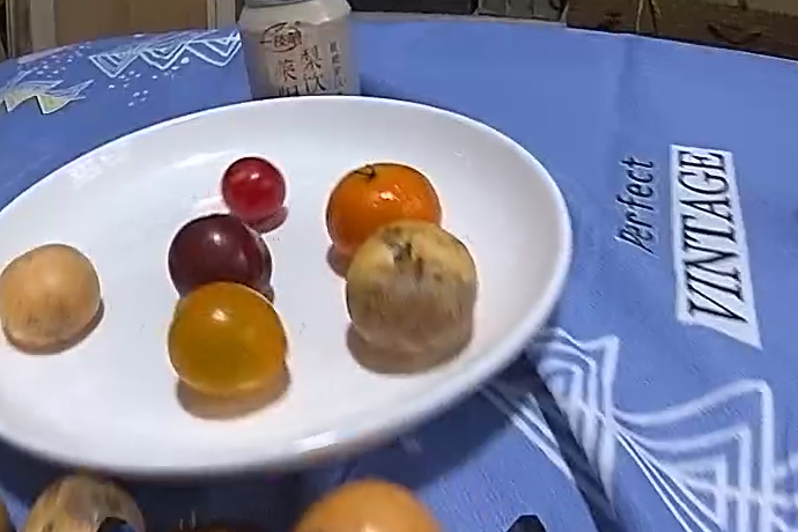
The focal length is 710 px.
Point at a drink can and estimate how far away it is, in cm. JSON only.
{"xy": [298, 37], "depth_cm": 35.6}
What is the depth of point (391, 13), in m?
1.278
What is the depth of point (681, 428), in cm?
21.2
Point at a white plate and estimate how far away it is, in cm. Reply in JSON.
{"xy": [90, 411], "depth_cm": 24.4}
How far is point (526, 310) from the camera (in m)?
0.217
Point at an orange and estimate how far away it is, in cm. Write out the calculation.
Location: (382, 205)
Edges: (326, 226), (431, 183)
Apparent span = sqrt((431 - 326)**2 + (226 - 183)**2) = 113 px
Physical span ~ 4.4 cm
Distance from the camera = focal length * physical span / apparent span = 710 * 4.4 / 113 = 27.6 cm
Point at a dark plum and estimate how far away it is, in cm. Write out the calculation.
Location: (220, 255)
Edges: (168, 252), (270, 255)
Apparent span = sqrt((270 - 168)**2 + (255 - 252)**2) = 102 px
Physical span ~ 3.8 cm
Distance from the camera = focal length * physical span / apparent span = 710 * 3.8 / 102 = 26.5 cm
